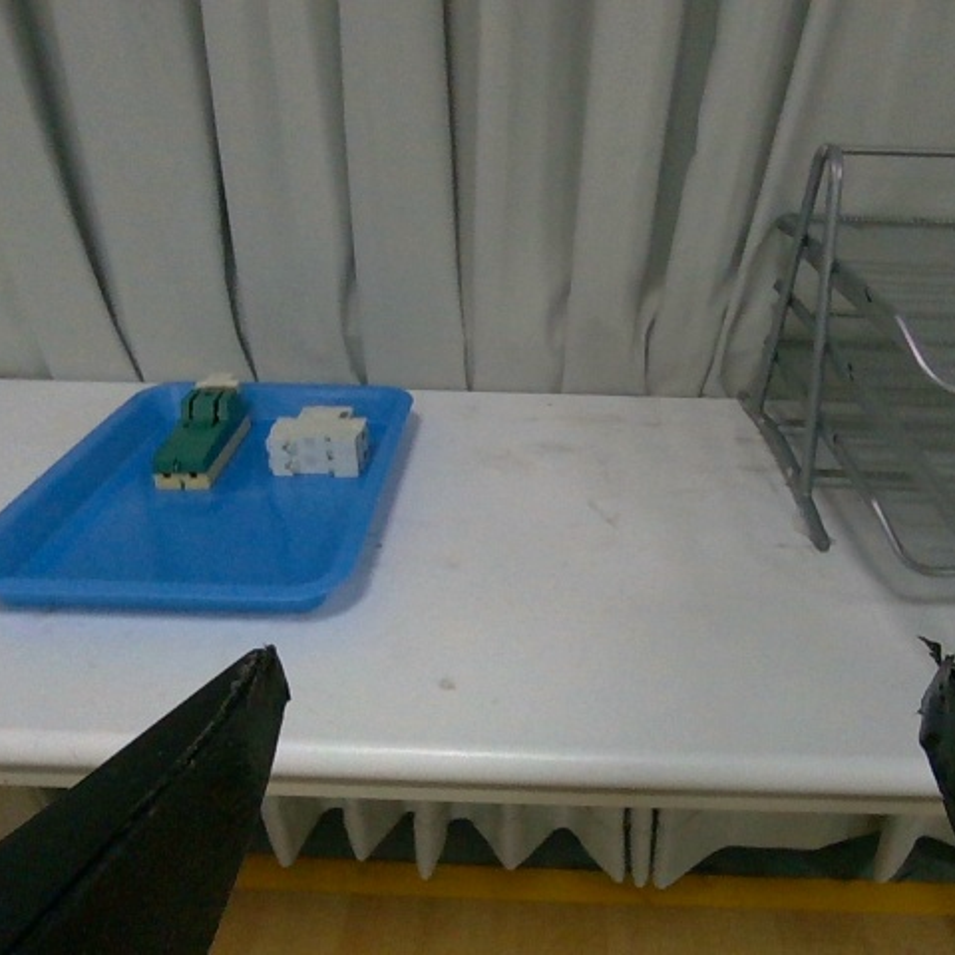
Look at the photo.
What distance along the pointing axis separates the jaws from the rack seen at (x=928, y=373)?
~0.356 meters
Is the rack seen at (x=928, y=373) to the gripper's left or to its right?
right
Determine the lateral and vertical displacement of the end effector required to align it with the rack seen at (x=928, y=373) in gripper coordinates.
0.229 meters right / 0.102 meters down
